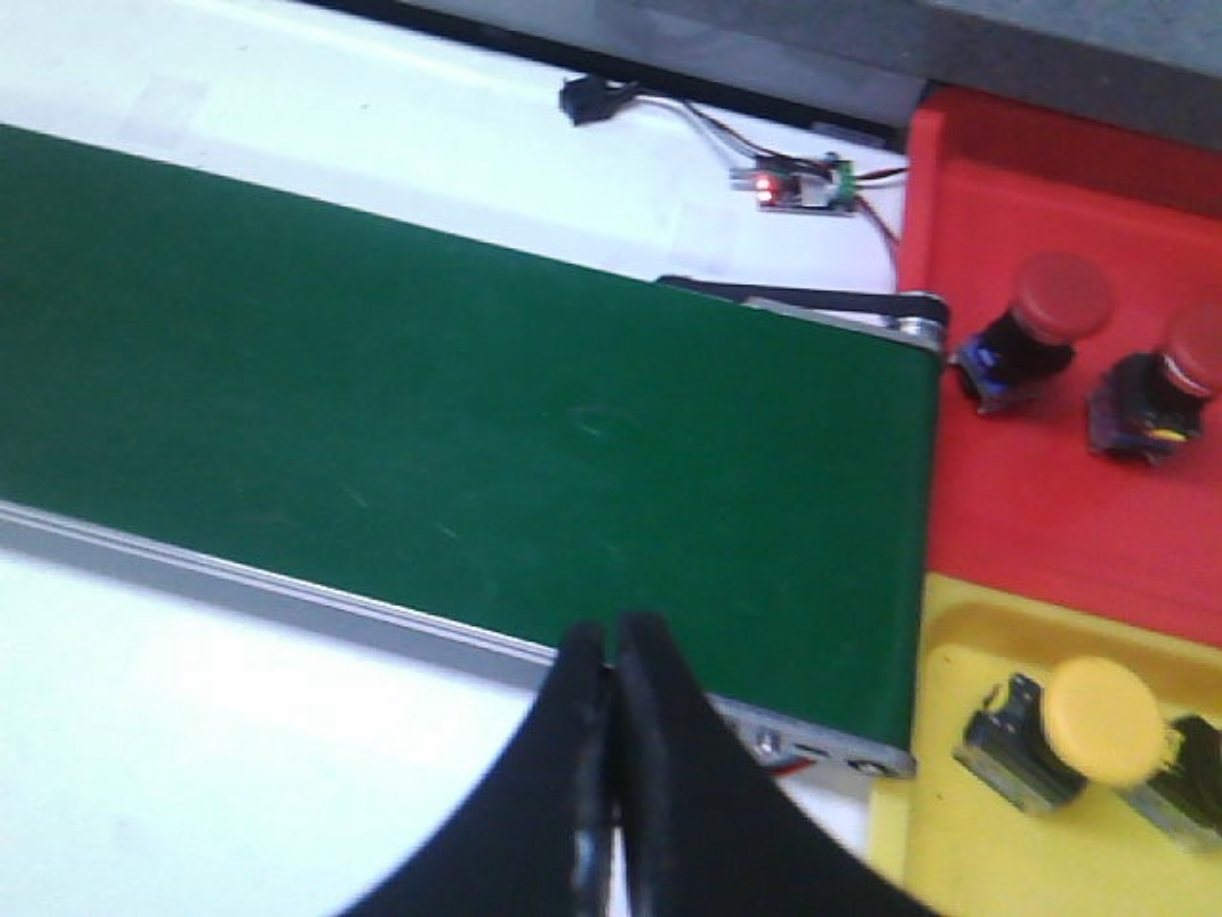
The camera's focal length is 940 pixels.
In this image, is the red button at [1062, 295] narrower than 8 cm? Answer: yes
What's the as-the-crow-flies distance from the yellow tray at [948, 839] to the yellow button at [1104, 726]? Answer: roughly 8 cm
